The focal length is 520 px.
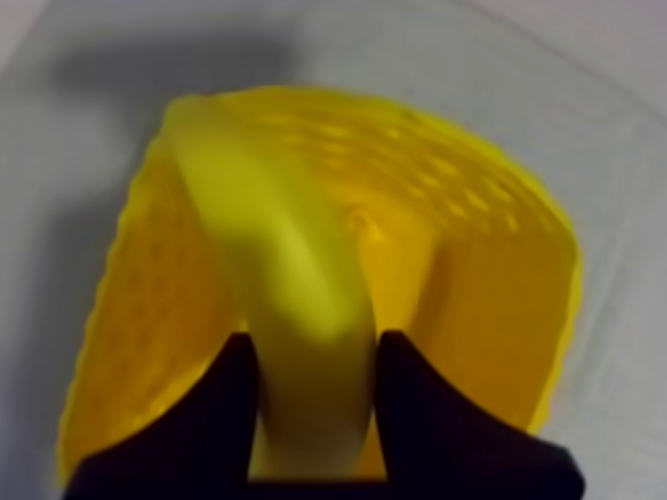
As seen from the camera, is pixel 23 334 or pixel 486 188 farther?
pixel 23 334

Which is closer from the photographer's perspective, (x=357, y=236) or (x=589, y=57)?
(x=357, y=236)

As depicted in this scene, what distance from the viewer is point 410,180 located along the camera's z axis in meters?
0.257

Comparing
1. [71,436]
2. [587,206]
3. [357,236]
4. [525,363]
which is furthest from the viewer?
[587,206]

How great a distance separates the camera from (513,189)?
0.687 feet

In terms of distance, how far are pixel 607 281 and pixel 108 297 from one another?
0.309 m

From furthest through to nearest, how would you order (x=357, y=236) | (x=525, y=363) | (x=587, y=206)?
(x=587, y=206) → (x=357, y=236) → (x=525, y=363)

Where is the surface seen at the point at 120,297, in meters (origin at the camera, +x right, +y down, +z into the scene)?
(-0.087, 0.019, 0.198)

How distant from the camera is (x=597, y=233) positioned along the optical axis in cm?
32.5

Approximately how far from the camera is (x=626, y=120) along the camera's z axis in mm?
335

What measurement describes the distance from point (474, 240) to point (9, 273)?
298 millimetres

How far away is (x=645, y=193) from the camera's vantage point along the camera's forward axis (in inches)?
12.98

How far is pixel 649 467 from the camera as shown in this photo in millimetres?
306

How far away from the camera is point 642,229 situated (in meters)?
0.327

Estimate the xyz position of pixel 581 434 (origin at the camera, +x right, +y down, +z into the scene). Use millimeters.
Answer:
(172, 126, 309)

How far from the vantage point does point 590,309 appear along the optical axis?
0.320 meters

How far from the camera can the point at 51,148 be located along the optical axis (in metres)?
0.311

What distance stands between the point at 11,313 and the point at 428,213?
11.00 inches

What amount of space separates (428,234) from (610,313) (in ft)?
0.492

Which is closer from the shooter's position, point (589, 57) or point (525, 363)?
point (525, 363)

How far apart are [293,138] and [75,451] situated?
170 mm

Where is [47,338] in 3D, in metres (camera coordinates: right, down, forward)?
(-0.187, 0.058, 0.296)

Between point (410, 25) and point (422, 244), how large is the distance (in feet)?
0.509
